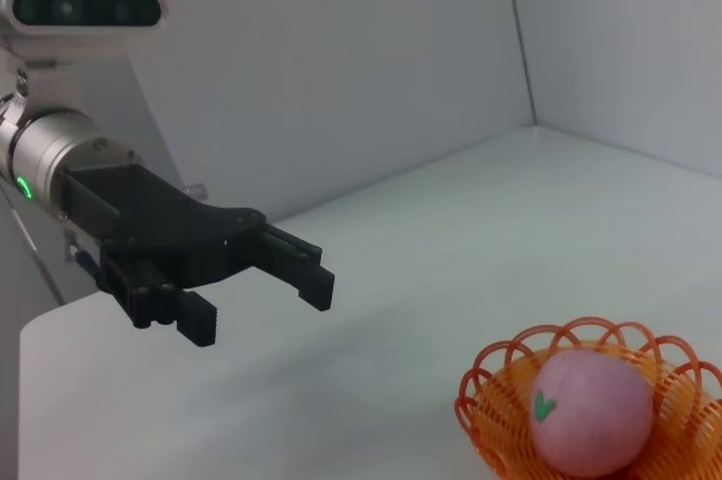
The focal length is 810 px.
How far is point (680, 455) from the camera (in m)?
0.41
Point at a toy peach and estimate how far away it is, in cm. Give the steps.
Position in the image: (590, 411)
Opposite edges: (586, 478), (597, 352)
Size in pixels = √((597 − 586)² + (478 − 352)²) = 126 px
True size ≈ 6.5 cm
Distance from the camera = focal length × true size / size in pixels = 810 × 6.5 / 126 = 41.8 cm
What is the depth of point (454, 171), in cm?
89.1
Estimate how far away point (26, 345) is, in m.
0.77
